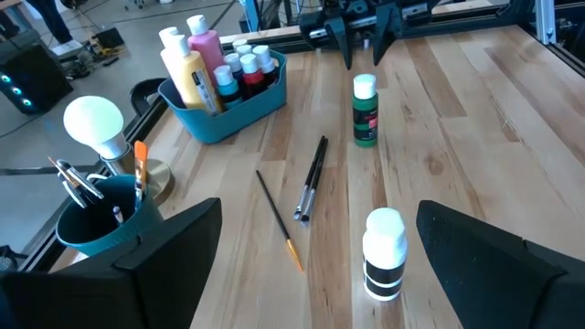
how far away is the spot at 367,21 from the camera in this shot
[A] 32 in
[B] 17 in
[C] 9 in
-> [B] 17 in
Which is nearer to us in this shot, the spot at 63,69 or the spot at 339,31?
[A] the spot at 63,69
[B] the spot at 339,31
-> [B] the spot at 339,31
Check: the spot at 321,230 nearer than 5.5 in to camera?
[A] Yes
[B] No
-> [B] No
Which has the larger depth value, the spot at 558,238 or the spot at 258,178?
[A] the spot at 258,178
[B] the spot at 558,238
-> [A] the spot at 258,178
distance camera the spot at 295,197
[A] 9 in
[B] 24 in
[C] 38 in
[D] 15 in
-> [D] 15 in
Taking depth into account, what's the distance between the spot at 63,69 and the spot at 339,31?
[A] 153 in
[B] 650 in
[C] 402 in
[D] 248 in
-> [A] 153 in
